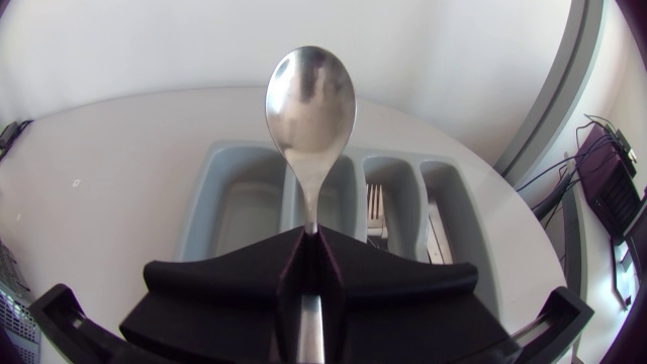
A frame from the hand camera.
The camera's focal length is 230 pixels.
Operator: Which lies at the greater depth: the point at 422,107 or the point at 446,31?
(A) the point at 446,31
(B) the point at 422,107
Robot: (B) the point at 422,107
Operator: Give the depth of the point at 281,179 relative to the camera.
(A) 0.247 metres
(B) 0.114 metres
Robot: (A) 0.247 metres
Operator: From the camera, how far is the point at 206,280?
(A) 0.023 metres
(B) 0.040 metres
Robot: (B) 0.040 metres
